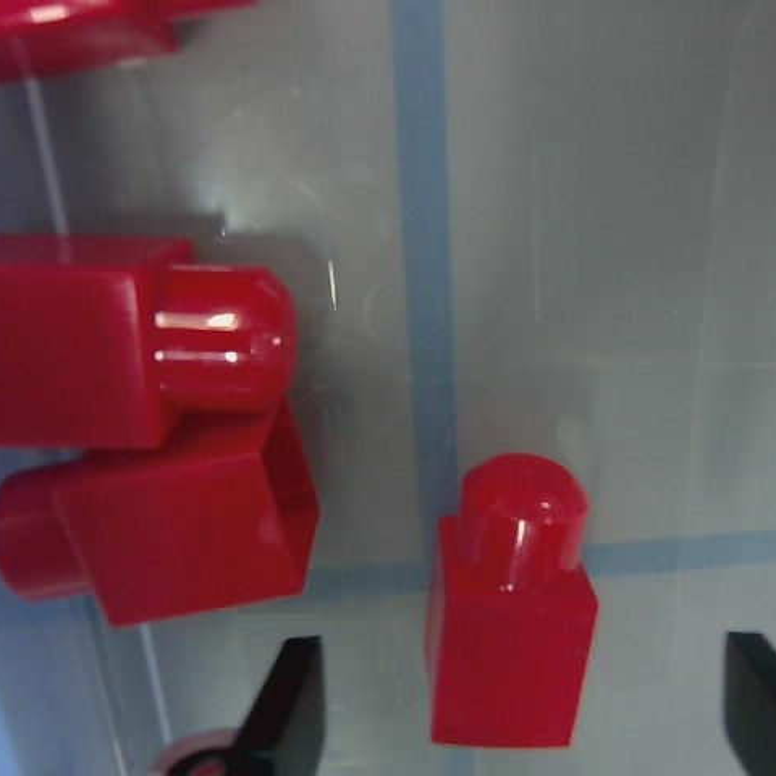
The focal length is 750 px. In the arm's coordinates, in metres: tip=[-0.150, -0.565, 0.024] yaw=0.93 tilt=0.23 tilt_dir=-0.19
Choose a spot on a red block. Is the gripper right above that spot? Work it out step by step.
Red block: pixel (513, 602)
Spot straight below the gripper: (520, 659)
Error right in the image ≈ -0.003 m
Error up in the image ≈ 0.020 m
Image right, in the arm's axes = (cos(yaw), sin(yaw)) = (cos(0.93), sin(0.93)) = (0.598, 0.802)
Image up, in the arm's axes = (-sin(yaw), cos(yaw)) = (-0.802, 0.598)
Move = error right × image right + error up × image up = -0.003 × (0.598, 0.802) + 0.020 × (-0.802, 0.598) = (-0.018, 0.010) m
Goal = tip + move = (-0.150, -0.565) + (-0.018, 0.010) = (-0.168, -0.555) m
Distance to move = √((-0.018)² + 0.010²) = 0.021 m
Lined up (within 0.02 m)? 0.021 ≥ 0.02, so no
